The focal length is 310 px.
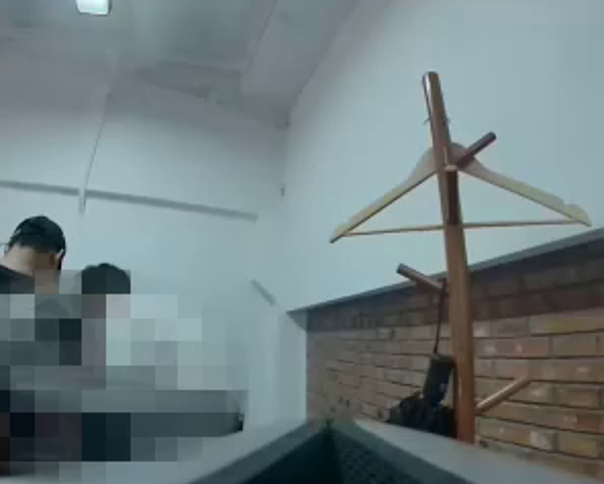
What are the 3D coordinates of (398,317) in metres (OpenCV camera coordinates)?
(0.388, 0.302, 1.173)

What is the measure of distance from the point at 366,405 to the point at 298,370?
2.617 feet

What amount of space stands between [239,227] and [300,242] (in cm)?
57.2

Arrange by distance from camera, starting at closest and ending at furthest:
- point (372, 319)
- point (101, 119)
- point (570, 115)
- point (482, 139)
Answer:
point (482, 139) < point (570, 115) < point (372, 319) < point (101, 119)

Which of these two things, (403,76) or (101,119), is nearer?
(403,76)

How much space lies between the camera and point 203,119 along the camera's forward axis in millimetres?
2387

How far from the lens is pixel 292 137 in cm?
245.1

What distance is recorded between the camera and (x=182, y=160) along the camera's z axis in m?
2.24

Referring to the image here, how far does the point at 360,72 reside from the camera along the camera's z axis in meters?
1.50

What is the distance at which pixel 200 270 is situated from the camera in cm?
208.9

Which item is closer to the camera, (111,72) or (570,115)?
(570,115)

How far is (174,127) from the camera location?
2.28 metres

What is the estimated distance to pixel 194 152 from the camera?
7.522 feet

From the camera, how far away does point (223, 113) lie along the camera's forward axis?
8.087 feet

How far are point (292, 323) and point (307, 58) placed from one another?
1922mm

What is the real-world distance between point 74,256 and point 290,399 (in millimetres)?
1743

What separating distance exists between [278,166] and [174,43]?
4.049 ft

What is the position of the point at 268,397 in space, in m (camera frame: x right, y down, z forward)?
(-0.245, 1.071, 1.981)

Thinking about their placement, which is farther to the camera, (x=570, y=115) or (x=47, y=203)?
(x=47, y=203)

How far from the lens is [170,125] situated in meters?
2.28

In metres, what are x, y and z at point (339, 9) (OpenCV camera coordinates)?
(0.216, -1.478, 1.711)

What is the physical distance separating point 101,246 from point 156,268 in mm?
409

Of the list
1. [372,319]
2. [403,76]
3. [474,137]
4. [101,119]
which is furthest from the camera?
[101,119]
